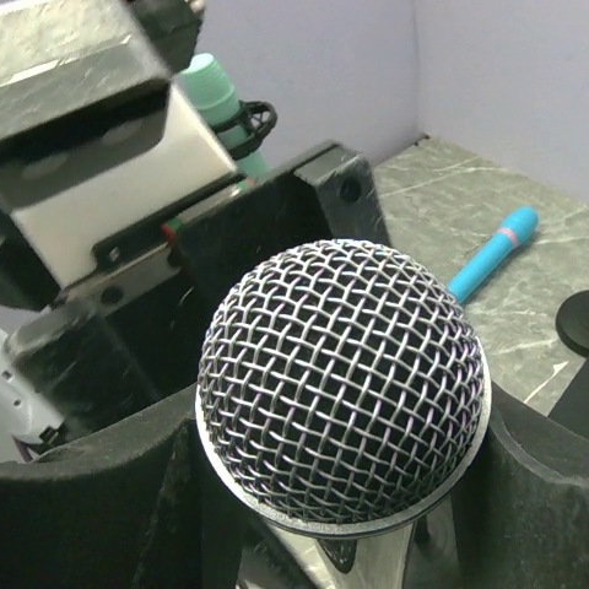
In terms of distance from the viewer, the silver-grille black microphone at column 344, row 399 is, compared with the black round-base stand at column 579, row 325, closer.
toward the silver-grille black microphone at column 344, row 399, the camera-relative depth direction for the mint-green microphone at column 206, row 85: closer
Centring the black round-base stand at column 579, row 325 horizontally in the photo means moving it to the left.
